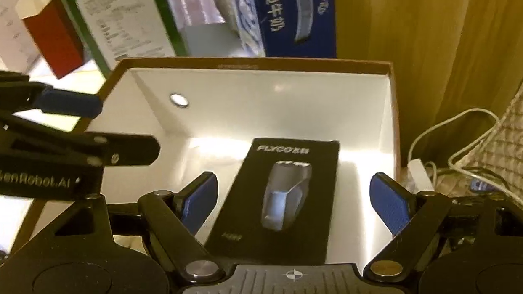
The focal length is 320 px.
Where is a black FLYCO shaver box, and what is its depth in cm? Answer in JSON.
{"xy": [274, 216], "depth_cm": 20.2}
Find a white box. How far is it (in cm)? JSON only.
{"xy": [239, 100], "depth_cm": 27.7}
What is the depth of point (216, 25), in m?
0.51
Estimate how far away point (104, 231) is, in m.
0.06
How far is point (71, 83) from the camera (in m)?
0.46
